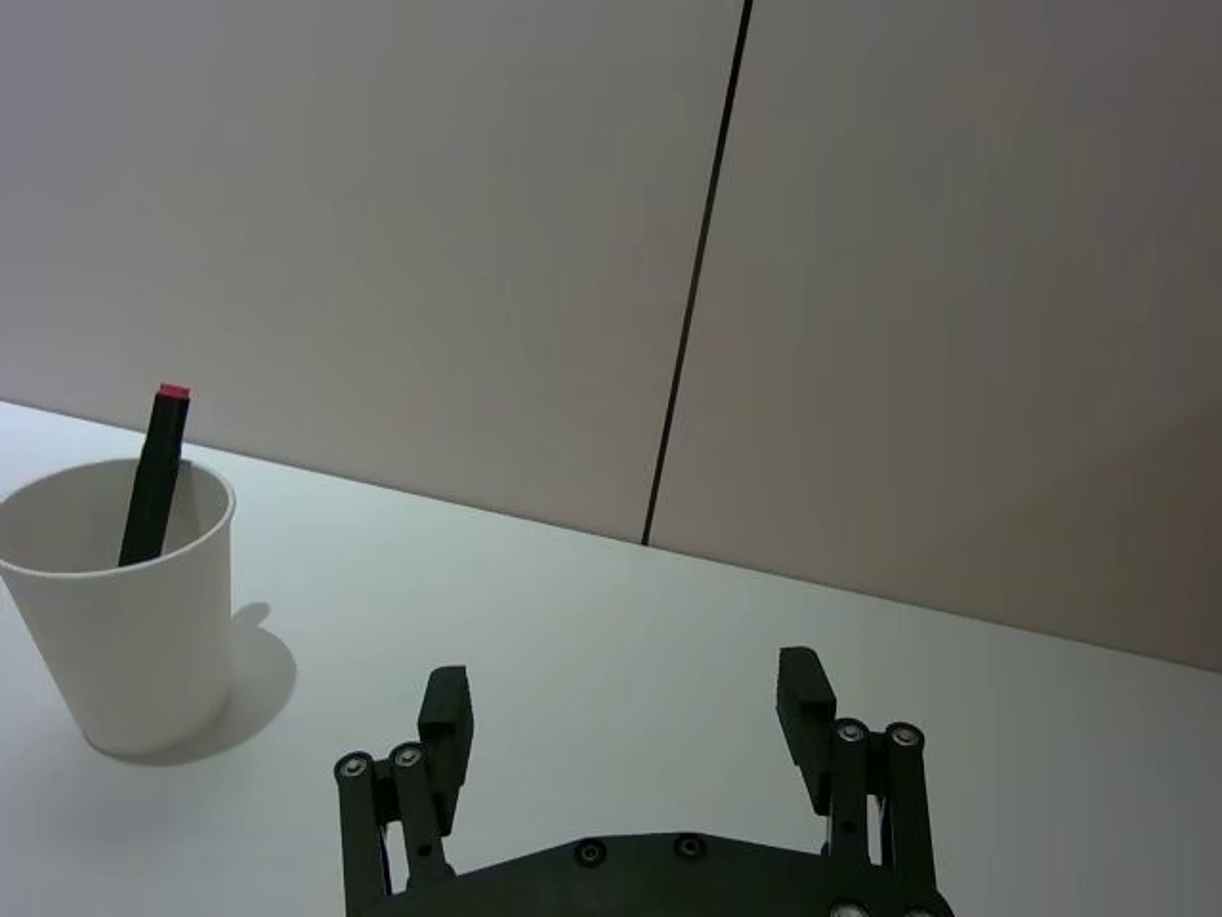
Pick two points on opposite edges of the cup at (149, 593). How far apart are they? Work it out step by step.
Physical span ≈ 13.2 cm
Endpoints: (83, 465), (213, 718)
Span in pixels = √((213 - 83)² + (718 - 465)²) = 284 px
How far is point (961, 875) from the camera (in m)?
0.353
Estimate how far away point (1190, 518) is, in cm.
44.4
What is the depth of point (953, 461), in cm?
45.9
